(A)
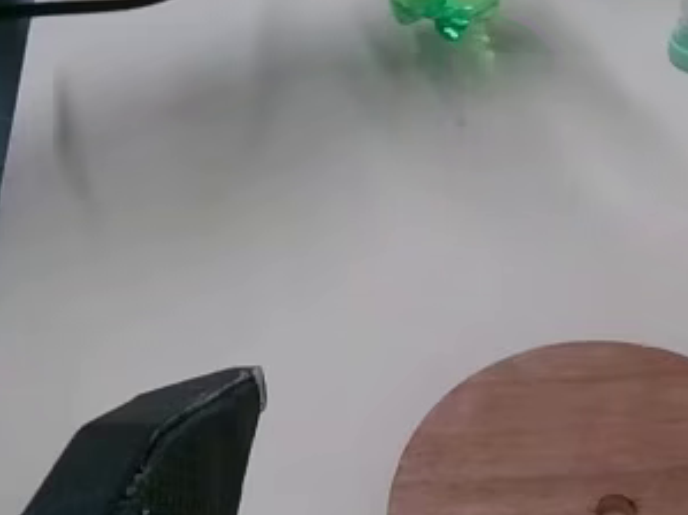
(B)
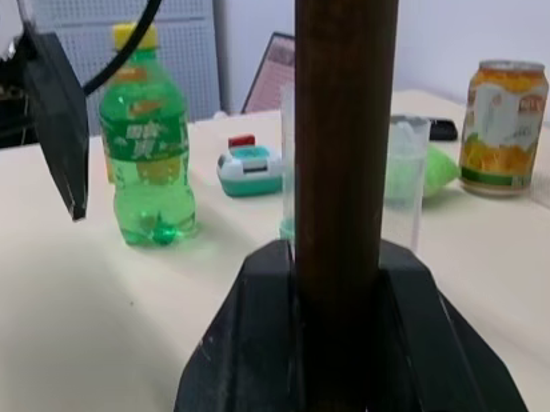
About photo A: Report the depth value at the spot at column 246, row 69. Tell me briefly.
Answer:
Estimated at 48.9 cm.
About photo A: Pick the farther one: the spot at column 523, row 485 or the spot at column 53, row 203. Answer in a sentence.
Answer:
The spot at column 53, row 203, it's more distant.
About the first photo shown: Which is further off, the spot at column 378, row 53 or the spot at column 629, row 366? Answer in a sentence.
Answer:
I think the spot at column 378, row 53.
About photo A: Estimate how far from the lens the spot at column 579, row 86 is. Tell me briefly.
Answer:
46.0 cm or so.
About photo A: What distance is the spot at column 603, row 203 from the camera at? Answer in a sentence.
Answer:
It's about 39.2 cm away.
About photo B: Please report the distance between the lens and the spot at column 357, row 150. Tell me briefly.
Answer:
Around 6.8 cm.
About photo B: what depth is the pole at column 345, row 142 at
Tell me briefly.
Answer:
Roughly 6.8 cm from the viewpoint.
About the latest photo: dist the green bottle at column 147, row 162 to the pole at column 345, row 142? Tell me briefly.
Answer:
Approximately 32.3 cm.
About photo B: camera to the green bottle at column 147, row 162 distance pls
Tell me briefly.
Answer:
About 37.4 cm from the camera.
